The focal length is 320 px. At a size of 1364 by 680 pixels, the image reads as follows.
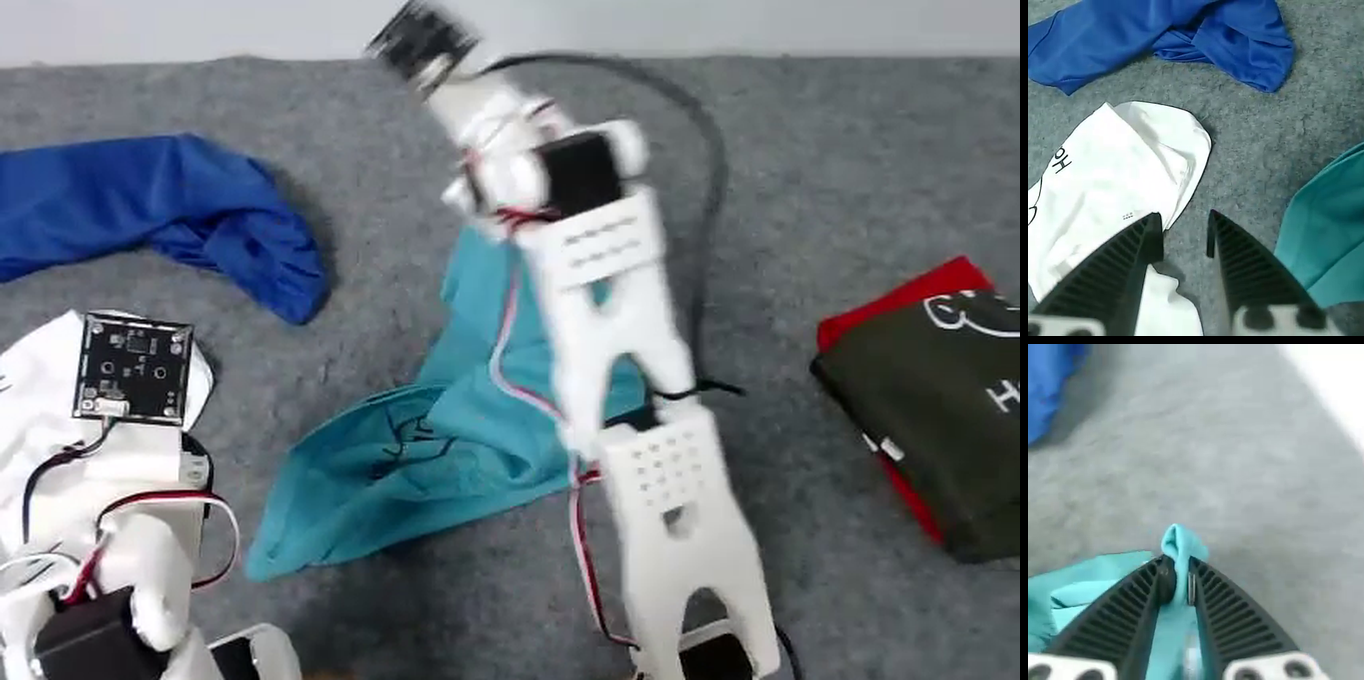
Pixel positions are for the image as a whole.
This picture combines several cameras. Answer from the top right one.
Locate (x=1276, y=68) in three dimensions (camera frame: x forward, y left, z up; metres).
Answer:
(0.282, -0.071, 0.087)

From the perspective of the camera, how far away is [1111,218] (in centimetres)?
28.1

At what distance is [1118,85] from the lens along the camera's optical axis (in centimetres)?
35.0

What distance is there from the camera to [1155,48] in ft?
1.086

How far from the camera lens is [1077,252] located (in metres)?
0.281

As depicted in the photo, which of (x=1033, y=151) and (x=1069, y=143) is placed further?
(x=1033, y=151)

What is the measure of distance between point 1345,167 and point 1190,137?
131 mm

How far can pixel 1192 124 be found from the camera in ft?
0.973

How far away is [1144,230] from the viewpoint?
4.61 inches

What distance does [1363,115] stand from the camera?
26.2 cm

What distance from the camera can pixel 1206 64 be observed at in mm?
324

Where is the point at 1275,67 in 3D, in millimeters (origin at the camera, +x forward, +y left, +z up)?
(282, -70, 88)

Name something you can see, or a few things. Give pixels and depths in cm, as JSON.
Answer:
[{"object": "blue shirt", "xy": [1155, 36], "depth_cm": 32.1}, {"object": "white shirt", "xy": [1106, 182], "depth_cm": 28.8}]

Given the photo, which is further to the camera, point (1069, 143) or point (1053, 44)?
point (1053, 44)

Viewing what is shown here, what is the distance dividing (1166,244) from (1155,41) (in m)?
0.205

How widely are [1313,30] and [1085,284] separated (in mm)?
301

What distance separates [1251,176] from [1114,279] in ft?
0.647

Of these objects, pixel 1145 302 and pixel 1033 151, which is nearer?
pixel 1145 302
